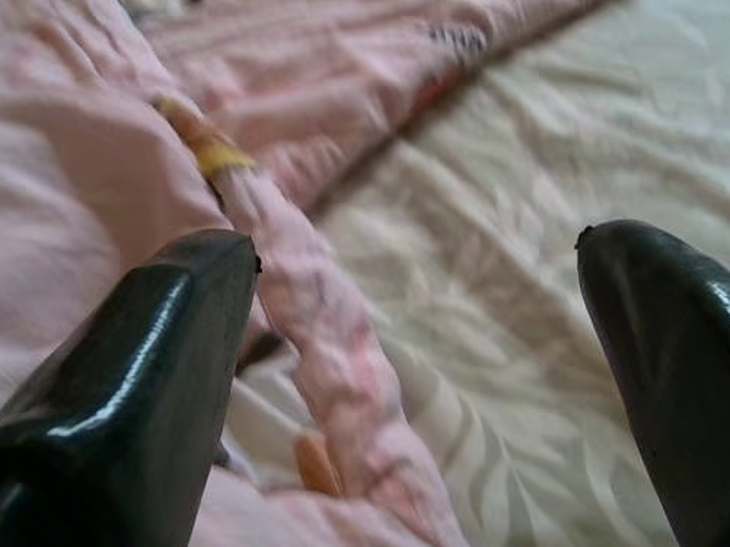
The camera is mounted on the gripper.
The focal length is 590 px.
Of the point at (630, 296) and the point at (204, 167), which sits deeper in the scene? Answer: The more distant is the point at (204, 167).
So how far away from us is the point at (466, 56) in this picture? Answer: Estimated at 0.408m.
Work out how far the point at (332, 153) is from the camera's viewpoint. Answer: Roughly 0.337m.
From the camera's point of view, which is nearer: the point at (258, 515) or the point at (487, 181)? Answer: Closer: the point at (258, 515)
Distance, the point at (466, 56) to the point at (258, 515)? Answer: About 0.337m apart.
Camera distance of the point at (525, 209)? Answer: Somewhere near 0.346m.
